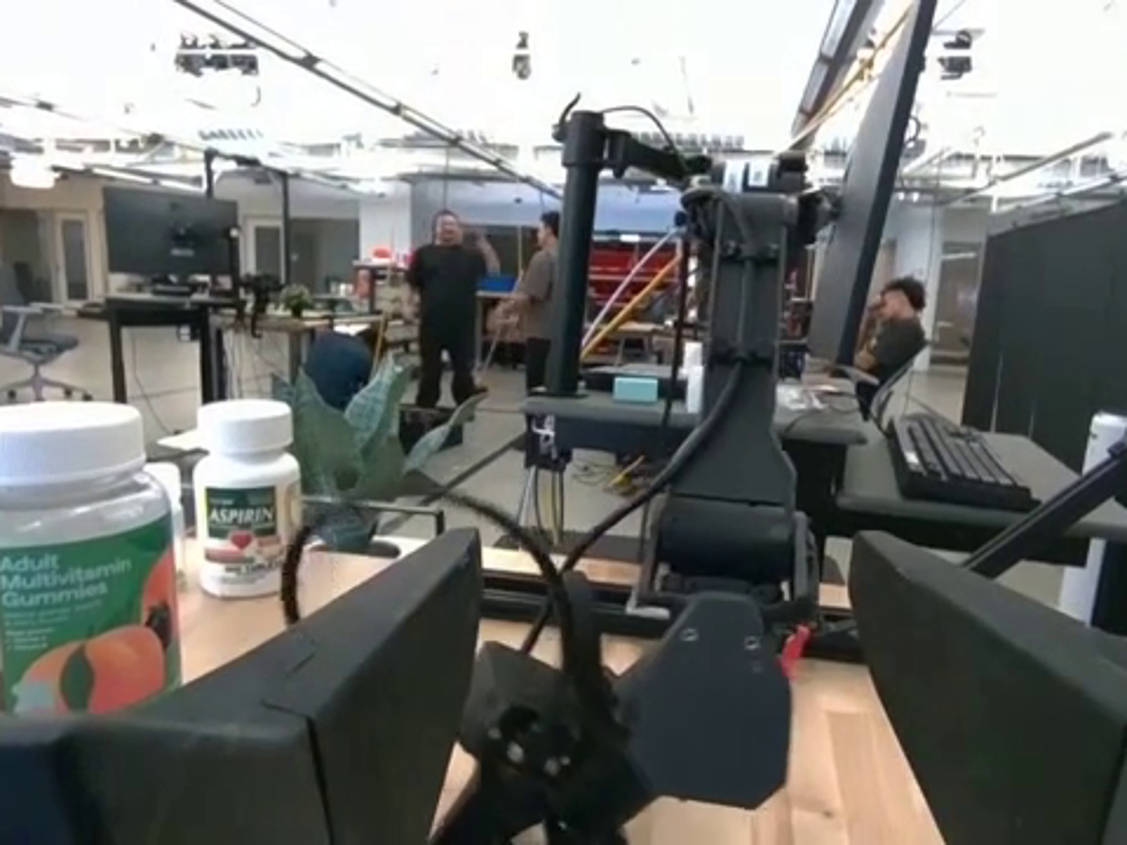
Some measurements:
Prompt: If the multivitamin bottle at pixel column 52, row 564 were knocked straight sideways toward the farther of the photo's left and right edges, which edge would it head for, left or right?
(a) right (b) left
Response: (a) right

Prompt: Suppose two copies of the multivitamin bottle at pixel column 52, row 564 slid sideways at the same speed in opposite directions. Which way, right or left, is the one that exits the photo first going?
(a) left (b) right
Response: (a) left

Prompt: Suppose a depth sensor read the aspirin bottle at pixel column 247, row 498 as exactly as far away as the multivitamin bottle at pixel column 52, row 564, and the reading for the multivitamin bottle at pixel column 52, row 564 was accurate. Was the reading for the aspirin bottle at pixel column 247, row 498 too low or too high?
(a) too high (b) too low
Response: (b) too low

